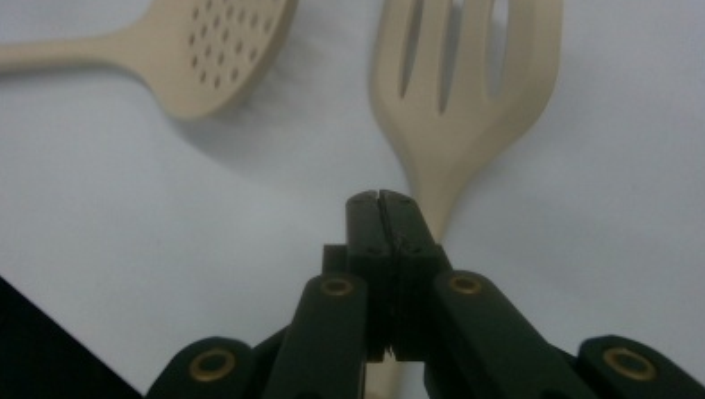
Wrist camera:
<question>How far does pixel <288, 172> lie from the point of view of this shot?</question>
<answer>18.7 cm</answer>
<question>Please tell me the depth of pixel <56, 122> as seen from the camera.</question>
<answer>20.5 cm</answer>
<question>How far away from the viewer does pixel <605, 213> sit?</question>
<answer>17.0 cm</answer>
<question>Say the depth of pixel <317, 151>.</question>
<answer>18.8 cm</answer>
